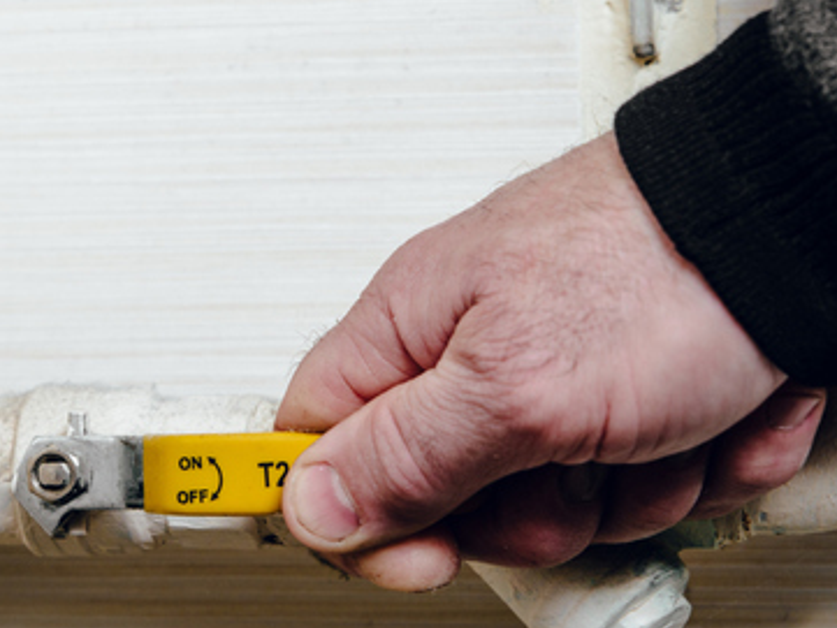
If I'm looking through this camera, how far away is the sweater ribbed cuff near <775, 209>? A rough figure will do. Spell it out.
thirty-four centimetres
Is the yellow lever near <219, 473>'s width bigger than 0.9 centimetres?
yep
How far does the yellow lever near <219, 473> sit from the sweater ribbed cuff near <775, 209>? A rough figure will do. Spell it out.
fifteen centimetres
